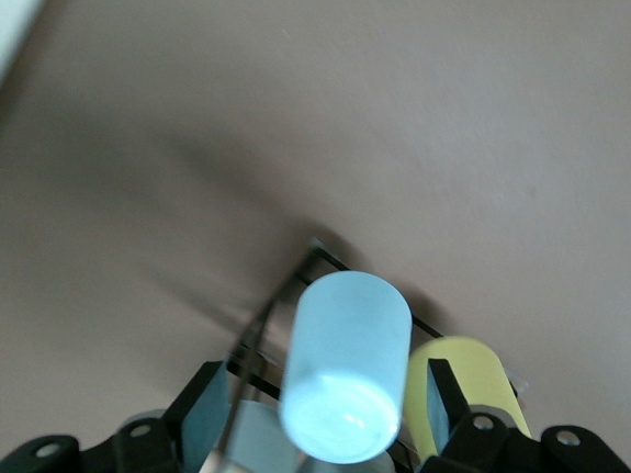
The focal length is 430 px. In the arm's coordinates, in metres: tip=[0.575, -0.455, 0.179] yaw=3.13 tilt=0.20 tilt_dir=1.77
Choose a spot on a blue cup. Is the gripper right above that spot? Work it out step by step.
Blue cup: pixel (346, 370)
Where the gripper would land: (330, 281)
Error right in the picture: about 0.007 m
Error up in the picture: about -0.019 m
Picture right, in the arm's axes = (cos(yaw), sin(yaw)) = (cos(3.13), sin(3.13)) = (-1.000, 0.012)
Picture up, in the arm's axes = (-sin(yaw), cos(yaw)) = (-0.012, -1.000)
Move = error right * picture right + error up * picture up = 0.007 * (-1.000, 0.012) + (-0.019) * (-0.012, -1.000) = (-0.007, 0.019) m
Target = tip + move = (0.575, -0.455) + (-0.007, 0.019) = (0.568, -0.436) m
Distance to move = sqrt((-0.007)^2 + 0.019^2) = 0.02025 m
Lined up (within 0.02 m)? 0.02025 >= 0.02, so no
